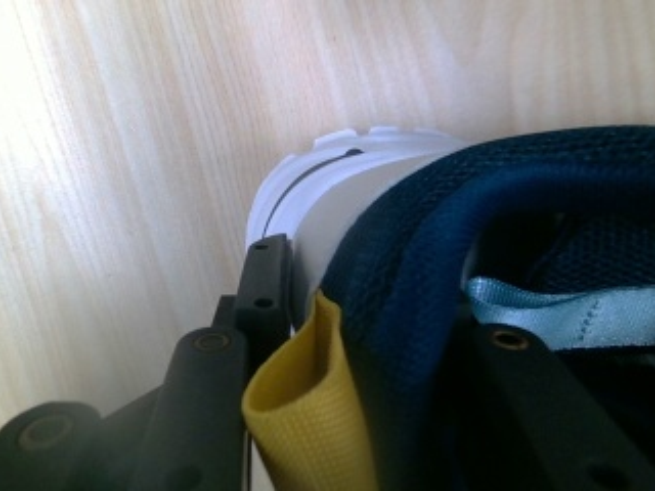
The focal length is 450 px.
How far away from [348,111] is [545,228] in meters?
0.091

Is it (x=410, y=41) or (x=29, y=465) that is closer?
(x=29, y=465)

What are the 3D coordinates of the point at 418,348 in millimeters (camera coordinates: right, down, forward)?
(15, 17, 73)

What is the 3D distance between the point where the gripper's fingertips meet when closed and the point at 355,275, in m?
0.034

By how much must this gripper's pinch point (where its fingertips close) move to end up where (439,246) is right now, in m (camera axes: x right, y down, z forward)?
(0.018, -0.006, -0.035)

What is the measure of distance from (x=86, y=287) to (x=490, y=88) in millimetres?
173

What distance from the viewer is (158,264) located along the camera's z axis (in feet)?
0.572

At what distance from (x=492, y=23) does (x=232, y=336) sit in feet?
0.473

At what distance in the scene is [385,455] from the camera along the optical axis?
69mm

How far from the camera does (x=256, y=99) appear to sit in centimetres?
16.1

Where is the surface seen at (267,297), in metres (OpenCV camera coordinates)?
(-0.012, 0.010, 0.085)

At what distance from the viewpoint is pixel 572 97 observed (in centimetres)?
16.4

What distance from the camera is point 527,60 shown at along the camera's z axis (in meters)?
0.161

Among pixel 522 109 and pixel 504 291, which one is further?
pixel 522 109

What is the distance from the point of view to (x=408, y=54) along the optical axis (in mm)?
159

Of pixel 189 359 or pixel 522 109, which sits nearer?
pixel 189 359

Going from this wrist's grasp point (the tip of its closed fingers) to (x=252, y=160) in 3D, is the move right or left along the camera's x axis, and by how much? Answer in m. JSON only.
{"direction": "left", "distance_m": 0.029}

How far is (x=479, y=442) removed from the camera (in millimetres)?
66

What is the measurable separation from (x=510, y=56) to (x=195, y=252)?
0.136 meters

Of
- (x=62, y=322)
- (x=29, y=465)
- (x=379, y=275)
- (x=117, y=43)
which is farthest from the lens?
(x=62, y=322)

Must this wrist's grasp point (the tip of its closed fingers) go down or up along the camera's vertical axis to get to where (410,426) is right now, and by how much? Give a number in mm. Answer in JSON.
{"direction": "down", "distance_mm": 22}

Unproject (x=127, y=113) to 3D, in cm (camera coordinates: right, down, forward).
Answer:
(-7.5, -4.9, 16.1)

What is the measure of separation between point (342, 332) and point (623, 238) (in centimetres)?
5.9

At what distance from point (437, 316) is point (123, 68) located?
14.6cm

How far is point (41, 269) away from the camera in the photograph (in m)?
0.174

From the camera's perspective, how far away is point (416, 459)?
70mm

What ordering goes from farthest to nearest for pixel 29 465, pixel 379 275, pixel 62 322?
pixel 62 322
pixel 379 275
pixel 29 465
